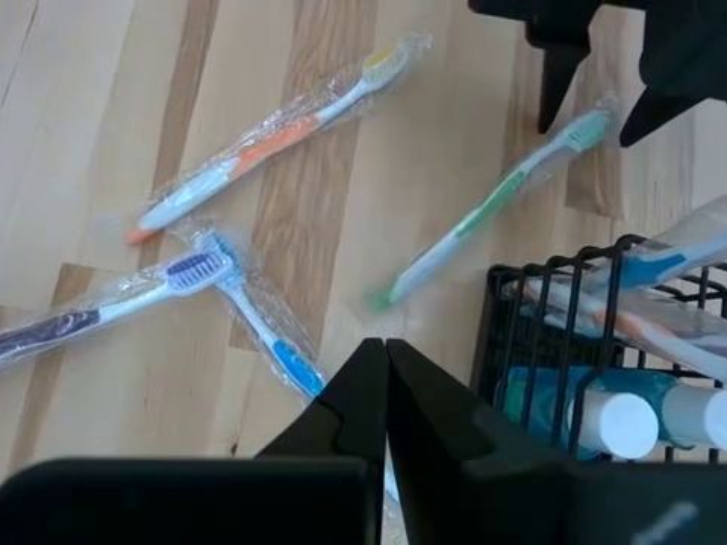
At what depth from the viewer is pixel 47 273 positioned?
0.231 meters

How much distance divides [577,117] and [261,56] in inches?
7.72

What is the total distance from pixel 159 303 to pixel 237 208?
0.206 ft

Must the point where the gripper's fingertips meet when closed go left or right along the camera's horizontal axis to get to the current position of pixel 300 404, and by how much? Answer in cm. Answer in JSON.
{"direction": "left", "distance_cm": 3.7}

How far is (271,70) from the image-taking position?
27.1 cm

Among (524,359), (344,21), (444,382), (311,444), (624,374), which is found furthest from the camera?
(344,21)

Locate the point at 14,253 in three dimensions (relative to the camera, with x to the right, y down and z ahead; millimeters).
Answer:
(-170, -9, 228)

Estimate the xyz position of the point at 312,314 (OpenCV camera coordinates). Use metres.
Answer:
(-0.027, 0.022, 0.258)

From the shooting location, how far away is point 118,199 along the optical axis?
0.243m

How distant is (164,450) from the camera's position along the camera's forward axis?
0.232 meters

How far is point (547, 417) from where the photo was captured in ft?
0.708

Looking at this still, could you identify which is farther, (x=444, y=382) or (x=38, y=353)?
(x=38, y=353)

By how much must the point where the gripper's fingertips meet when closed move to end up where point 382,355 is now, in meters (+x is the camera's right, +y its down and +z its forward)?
(-0.001, -0.003, -0.015)

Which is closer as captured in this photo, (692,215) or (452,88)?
(692,215)

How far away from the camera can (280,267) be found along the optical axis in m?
0.257

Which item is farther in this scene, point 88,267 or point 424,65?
point 424,65

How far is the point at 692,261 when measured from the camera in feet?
0.477

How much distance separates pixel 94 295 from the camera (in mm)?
234

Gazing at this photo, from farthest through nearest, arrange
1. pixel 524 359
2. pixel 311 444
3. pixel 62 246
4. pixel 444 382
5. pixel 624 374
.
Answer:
pixel 524 359, pixel 62 246, pixel 624 374, pixel 444 382, pixel 311 444

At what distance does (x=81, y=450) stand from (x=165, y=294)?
3.35 inches

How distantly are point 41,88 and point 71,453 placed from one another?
18.3cm

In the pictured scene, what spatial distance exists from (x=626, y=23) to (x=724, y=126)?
0.095 meters

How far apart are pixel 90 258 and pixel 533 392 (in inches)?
8.74

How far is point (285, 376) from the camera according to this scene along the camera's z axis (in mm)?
249

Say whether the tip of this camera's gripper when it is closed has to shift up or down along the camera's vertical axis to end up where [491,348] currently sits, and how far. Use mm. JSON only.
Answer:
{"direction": "down", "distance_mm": 22}

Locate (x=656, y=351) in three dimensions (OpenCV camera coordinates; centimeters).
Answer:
(9.5, 2.6, 16.4)

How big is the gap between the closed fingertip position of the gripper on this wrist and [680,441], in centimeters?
15.3
